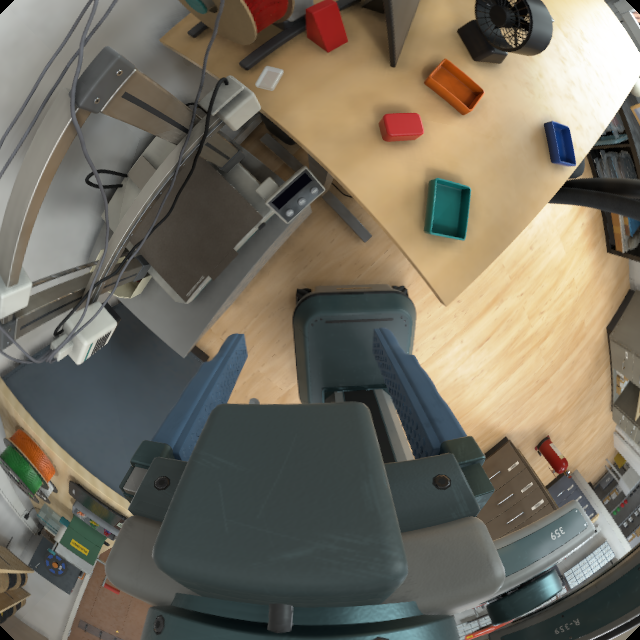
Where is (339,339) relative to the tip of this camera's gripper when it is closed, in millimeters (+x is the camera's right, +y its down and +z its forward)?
(77, 55, 785)

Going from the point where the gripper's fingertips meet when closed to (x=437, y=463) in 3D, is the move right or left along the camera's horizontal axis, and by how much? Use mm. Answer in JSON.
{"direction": "right", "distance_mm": 36}

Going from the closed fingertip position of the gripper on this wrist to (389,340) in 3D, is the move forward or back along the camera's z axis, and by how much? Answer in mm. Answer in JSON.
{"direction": "back", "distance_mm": 22}

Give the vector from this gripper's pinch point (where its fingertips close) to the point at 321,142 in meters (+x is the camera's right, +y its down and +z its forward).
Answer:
(0.009, -0.263, 0.149)

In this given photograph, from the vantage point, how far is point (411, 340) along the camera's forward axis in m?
0.990

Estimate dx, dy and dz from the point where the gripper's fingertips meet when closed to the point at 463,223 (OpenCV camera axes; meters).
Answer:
(0.222, -0.159, 0.174)

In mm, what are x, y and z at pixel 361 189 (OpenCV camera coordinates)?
(58, -184, 343)

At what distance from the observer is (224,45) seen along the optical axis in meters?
0.242

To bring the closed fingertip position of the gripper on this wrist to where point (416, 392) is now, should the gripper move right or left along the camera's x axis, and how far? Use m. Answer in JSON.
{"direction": "right", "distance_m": 0.046}

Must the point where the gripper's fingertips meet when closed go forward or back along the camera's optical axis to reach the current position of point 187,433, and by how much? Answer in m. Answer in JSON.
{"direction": "back", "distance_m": 0.087}

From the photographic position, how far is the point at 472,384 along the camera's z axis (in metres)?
1.366

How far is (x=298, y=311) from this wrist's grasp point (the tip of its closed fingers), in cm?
80.7

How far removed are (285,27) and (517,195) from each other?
1.533 ft

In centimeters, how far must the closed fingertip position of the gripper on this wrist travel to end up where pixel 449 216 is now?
32.4

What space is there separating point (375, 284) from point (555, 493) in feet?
11.774

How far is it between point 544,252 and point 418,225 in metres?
1.343

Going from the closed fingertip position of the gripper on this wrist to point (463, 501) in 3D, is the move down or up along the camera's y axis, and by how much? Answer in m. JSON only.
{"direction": "down", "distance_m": 0.025}

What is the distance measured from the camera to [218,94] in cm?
21.2

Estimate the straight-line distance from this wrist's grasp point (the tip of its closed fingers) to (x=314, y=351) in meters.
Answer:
0.807

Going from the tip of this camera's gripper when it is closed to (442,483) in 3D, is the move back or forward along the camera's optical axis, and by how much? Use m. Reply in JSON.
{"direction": "back", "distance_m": 0.119}
